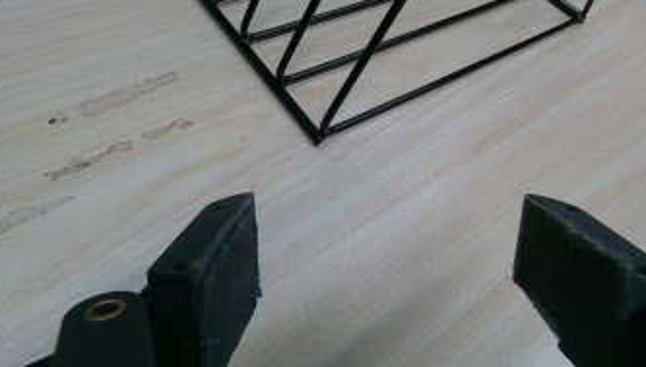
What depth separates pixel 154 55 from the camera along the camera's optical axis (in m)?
0.19

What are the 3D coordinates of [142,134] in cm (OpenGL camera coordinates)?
(-6.9, 1.8, -16.6)

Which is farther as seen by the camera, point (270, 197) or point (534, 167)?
point (534, 167)

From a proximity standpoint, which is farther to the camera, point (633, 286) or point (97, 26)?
point (97, 26)

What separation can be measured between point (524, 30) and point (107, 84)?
0.22 metres

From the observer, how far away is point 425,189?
6.53 inches

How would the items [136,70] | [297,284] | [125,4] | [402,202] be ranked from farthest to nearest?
[125,4] > [136,70] > [402,202] > [297,284]

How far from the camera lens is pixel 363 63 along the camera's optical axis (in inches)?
6.43

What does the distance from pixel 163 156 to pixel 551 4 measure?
0.24 m

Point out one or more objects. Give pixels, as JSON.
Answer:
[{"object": "black wire rack", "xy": [377, 30]}]

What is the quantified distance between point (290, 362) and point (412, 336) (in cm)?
4.0

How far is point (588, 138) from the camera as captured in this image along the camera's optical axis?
0.633 feet

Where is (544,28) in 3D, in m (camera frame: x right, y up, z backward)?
(0.129, 0.091, -0.239)

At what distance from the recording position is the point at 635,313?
0.210 ft

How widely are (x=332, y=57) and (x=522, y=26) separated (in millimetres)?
119

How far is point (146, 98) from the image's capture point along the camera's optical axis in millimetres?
175

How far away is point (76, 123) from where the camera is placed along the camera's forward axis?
0.17m

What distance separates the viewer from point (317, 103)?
185mm
